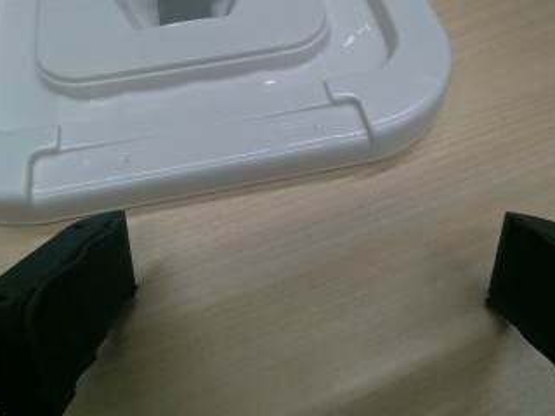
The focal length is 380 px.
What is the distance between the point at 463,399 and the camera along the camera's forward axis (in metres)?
0.087

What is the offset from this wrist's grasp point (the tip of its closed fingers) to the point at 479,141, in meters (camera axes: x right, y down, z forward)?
(0.055, -0.029, 0.006)

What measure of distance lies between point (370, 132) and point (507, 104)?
2.20 inches

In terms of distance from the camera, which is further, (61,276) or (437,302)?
(437,302)

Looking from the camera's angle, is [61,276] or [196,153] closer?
[61,276]

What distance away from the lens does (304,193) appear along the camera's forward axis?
0.111 m

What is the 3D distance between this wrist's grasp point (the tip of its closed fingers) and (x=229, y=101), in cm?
4.7

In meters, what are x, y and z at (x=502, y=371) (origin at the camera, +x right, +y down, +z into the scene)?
(0.054, 0.039, 0.089)

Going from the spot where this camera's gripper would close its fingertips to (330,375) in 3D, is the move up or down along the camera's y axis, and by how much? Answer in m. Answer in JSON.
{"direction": "down", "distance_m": 0.032}

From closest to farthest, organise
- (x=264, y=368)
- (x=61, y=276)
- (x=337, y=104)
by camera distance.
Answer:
(x=61, y=276), (x=264, y=368), (x=337, y=104)

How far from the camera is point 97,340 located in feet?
0.243

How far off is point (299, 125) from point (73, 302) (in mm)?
72

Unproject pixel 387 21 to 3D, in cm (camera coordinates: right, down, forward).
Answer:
(3.7, -6.3, 12.7)

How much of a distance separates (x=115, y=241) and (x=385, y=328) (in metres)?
0.067

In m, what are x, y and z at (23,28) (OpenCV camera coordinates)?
(-0.091, -0.064, 0.134)

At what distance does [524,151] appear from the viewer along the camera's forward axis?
0.117 metres

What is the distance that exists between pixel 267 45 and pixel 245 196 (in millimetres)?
51

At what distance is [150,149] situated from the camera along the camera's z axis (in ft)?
0.345

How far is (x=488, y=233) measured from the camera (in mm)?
105

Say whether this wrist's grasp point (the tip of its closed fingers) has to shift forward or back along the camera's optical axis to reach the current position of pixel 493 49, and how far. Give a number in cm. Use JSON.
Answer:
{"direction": "forward", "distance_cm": 2.3}

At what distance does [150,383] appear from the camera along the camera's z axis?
88 millimetres

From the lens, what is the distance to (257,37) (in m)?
0.123

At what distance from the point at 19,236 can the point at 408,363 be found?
10.9 cm

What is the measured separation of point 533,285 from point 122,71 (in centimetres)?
12.2

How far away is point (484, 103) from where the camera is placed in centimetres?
12.6

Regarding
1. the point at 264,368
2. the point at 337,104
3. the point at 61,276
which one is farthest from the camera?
the point at 337,104
